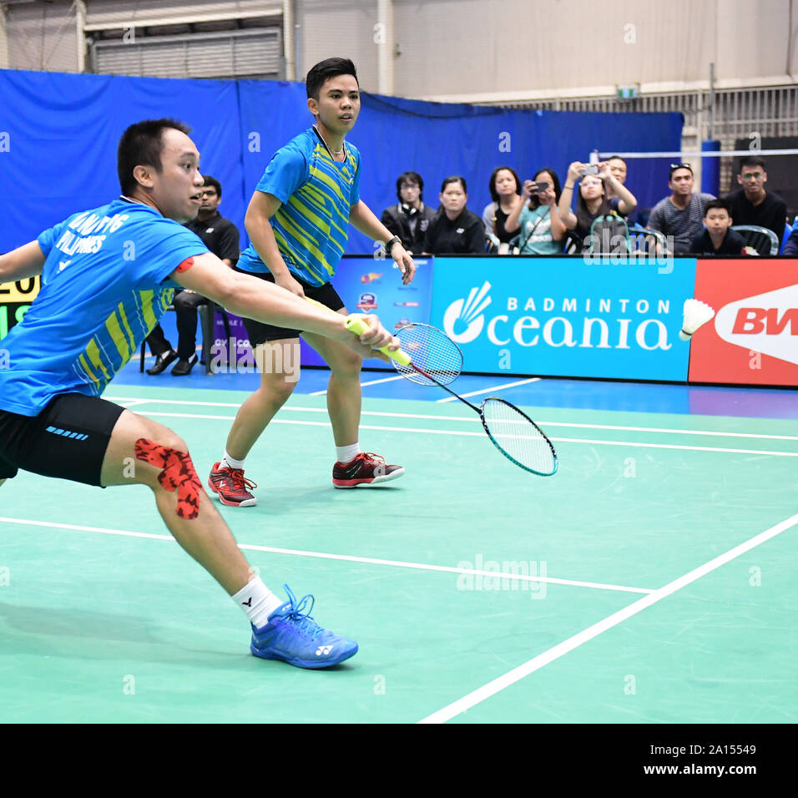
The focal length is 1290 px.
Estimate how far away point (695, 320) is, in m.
9.992
